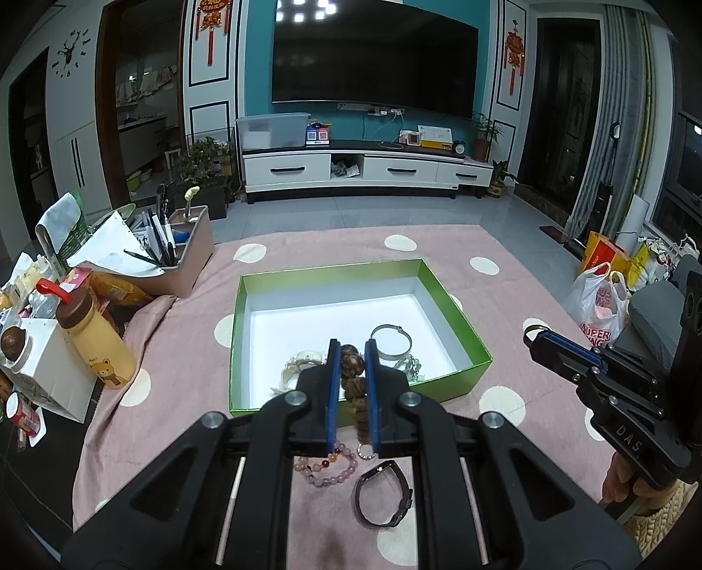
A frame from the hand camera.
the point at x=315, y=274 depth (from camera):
37.9 centimeters
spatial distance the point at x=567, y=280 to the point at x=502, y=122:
169.2 centimeters
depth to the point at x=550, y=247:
162.2 centimeters
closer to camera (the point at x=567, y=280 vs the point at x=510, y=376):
the point at x=510, y=376
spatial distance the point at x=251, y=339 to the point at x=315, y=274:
13.0 centimeters
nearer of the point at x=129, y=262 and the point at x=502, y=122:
the point at x=129, y=262
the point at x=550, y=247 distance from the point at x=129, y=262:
227.6 centimeters
